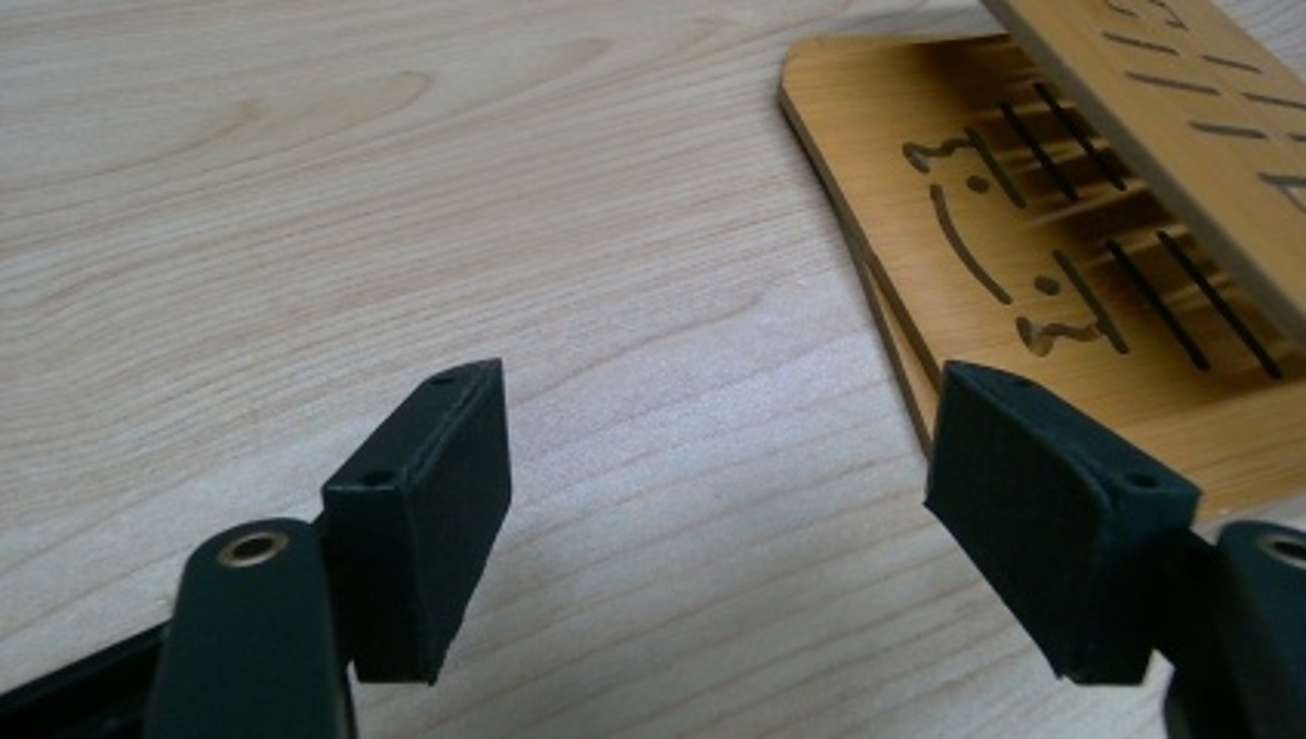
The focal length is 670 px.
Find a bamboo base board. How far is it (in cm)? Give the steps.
Location: (1045, 281)
Edge pixels: (794, 48), (1221, 509)
Apparent size = √((1221 − 794)² + (509 − 48)²) = 628 px
Physical size ≈ 14.3 cm
Depth = focal length × physical size / apparent size = 670 × 14.3 / 628 = 15.3 cm
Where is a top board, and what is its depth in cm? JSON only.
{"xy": [1190, 96], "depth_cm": 14.5}
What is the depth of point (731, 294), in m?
0.145
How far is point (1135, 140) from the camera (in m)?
0.121
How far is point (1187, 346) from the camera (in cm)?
13.9
